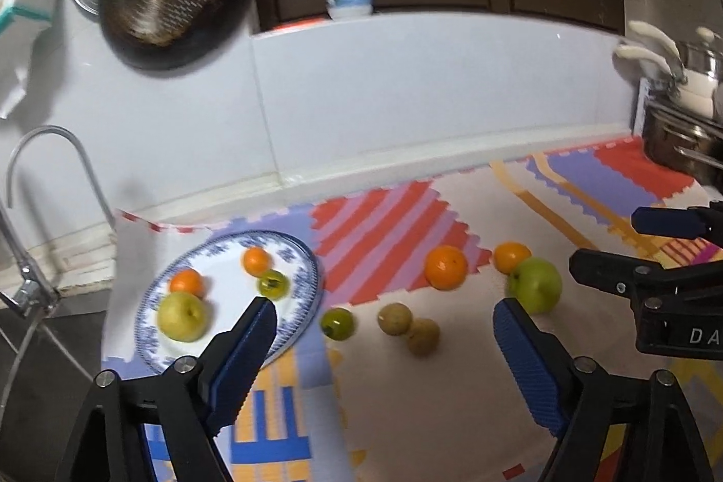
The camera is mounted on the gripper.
The blue-and-white plate near 229,287 is the destination. Which way should the small orange near 446,264 be pushed: left or right? -> left
With the gripper camera view in mind, would the small orange near 446,264 be wider than 3.1 inches? -> no
In the camera view, which way is the blue-and-white plate near 229,287 from the green apple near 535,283: left or right? -> left
